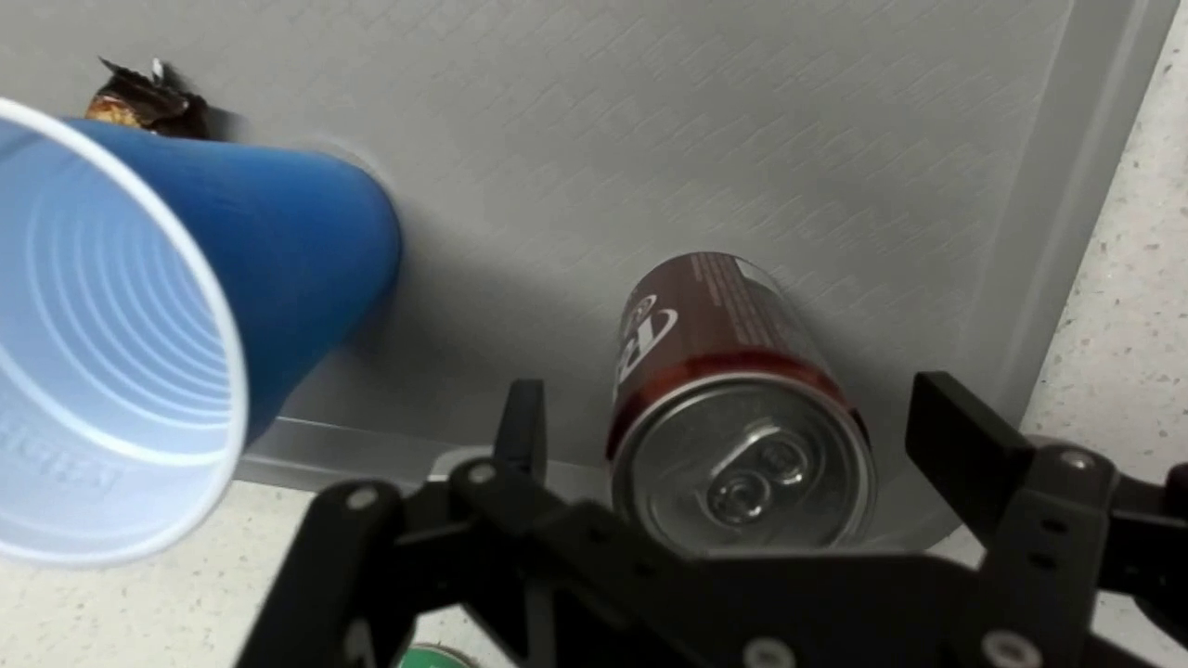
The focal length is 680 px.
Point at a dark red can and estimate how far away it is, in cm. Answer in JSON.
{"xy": [733, 390], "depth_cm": 13.4}
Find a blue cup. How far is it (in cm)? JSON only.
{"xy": [242, 270], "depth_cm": 12.9}
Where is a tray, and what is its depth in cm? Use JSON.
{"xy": [742, 139], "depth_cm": 21.7}
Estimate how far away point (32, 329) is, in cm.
16.6
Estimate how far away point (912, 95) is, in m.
0.21
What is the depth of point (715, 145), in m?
0.22
